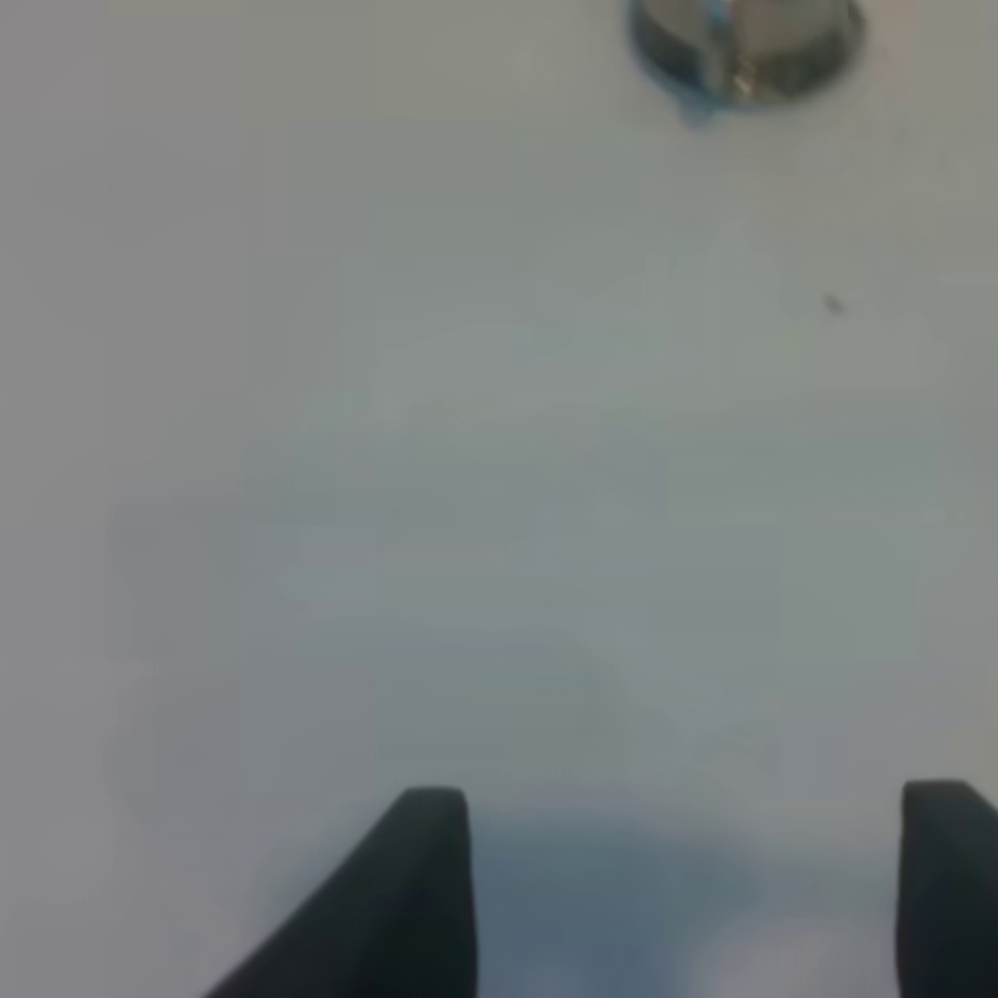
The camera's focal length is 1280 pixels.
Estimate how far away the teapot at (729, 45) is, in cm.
51.4
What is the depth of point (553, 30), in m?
0.531
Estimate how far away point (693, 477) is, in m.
0.427
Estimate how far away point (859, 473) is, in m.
0.429
